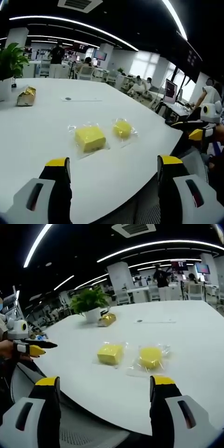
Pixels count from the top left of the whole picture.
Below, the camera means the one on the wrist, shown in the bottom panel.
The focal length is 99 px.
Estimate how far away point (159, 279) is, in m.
2.16
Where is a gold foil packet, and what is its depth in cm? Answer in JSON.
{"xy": [107, 319], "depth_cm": 73.6}
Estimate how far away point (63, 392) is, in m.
0.29
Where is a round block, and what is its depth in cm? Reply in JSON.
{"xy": [150, 357], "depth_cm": 28.3}
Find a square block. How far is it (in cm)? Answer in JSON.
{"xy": [110, 354], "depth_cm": 35.8}
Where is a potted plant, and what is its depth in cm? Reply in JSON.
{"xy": [90, 304], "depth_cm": 83.3}
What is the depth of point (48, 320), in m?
5.17
